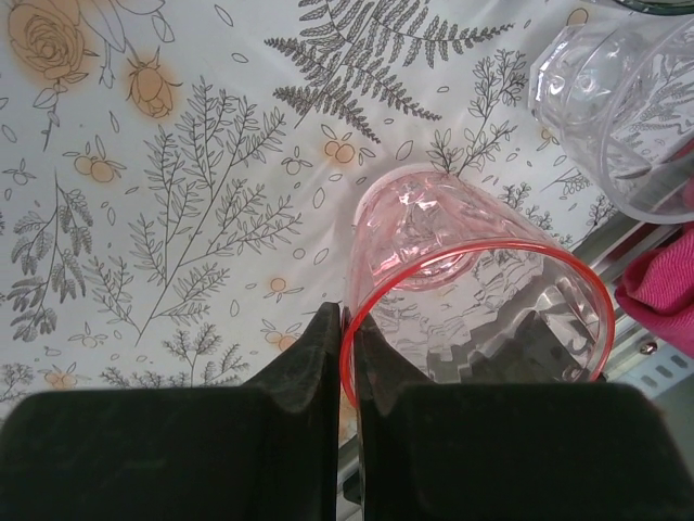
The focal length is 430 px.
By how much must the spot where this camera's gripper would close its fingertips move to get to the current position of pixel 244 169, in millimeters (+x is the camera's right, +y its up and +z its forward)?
(-46, 60, 43)

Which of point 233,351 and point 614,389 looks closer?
point 614,389

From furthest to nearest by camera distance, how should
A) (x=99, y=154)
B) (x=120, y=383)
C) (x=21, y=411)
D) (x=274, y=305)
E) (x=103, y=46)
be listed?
(x=120, y=383), (x=274, y=305), (x=99, y=154), (x=103, y=46), (x=21, y=411)

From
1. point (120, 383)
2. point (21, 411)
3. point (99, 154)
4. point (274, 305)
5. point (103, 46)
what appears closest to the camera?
point (21, 411)

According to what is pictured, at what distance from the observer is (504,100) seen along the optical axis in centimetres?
18.2

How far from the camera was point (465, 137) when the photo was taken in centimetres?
18.9

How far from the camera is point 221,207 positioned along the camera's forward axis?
0.20 metres

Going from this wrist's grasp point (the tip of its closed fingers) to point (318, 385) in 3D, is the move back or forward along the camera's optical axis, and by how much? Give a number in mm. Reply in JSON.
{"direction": "back", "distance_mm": 72}

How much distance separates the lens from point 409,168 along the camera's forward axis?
0.20 meters

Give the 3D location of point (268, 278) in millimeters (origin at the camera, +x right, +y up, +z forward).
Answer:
(-39, -9, 224)

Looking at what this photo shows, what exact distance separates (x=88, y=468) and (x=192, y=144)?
17.5 cm

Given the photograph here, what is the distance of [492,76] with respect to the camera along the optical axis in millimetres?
176

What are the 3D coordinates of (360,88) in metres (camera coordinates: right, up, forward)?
(0.007, 0.072, 0.176)

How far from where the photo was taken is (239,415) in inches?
1.25

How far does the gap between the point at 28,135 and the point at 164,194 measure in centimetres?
5.9

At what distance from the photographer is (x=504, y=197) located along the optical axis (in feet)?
0.68

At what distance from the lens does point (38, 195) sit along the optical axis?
0.635ft

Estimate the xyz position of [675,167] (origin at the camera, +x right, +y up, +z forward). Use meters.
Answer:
(0.151, 0.042, 0.191)

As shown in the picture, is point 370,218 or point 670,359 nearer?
point 370,218

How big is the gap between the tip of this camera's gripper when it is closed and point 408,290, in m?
0.08

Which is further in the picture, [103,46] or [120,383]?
[120,383]

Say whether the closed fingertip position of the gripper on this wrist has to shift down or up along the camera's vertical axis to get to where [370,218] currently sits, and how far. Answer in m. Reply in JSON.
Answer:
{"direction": "up", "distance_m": 0.039}

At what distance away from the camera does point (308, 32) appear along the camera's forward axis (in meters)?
0.16

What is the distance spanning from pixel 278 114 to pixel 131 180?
0.244ft

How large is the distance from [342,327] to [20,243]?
179mm

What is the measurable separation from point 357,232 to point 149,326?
130mm

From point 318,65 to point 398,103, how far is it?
1.45 inches
